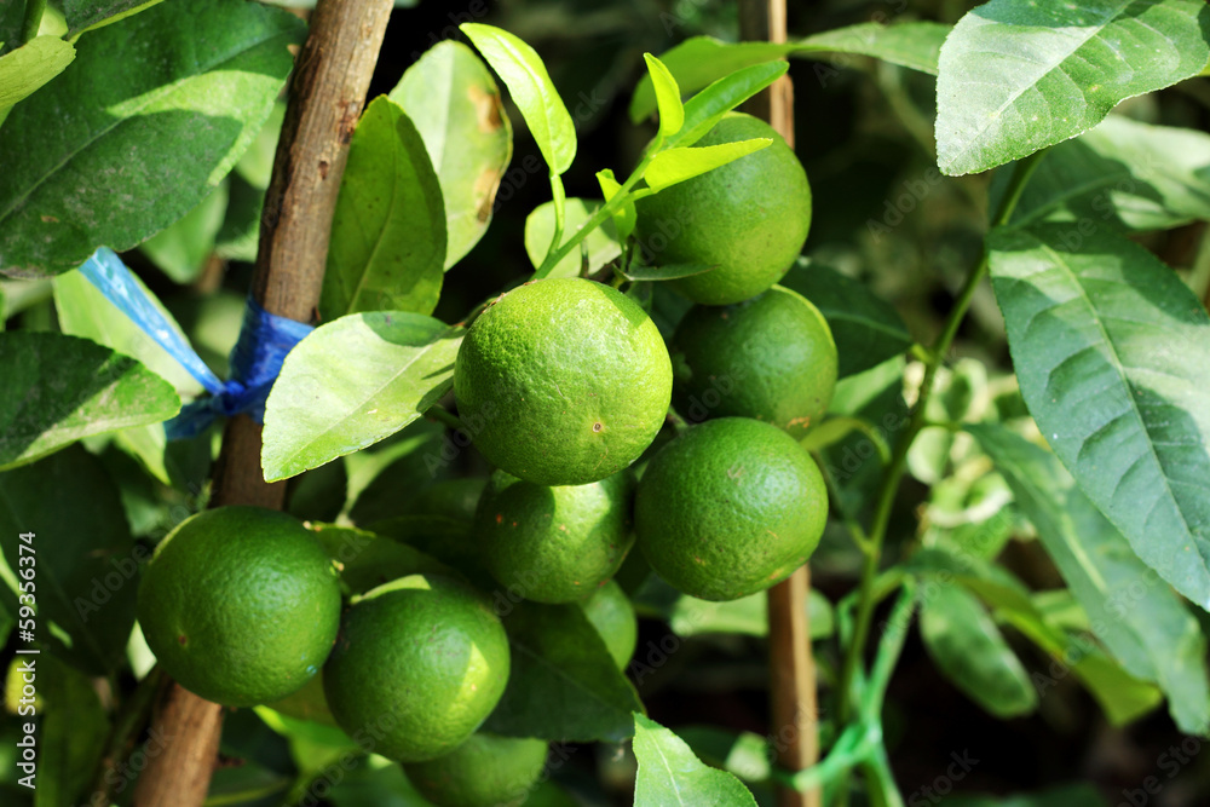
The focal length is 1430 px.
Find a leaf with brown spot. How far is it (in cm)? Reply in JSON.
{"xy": [460, 137], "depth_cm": 37.0}
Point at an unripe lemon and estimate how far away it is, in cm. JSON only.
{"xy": [563, 382], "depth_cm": 28.9}
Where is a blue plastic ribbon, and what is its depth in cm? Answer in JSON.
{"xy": [245, 353], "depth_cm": 33.8}
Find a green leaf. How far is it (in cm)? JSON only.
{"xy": [741, 56], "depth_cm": 37.3}
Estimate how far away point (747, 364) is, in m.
0.34
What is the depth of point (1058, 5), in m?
0.34
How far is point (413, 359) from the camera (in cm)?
31.0
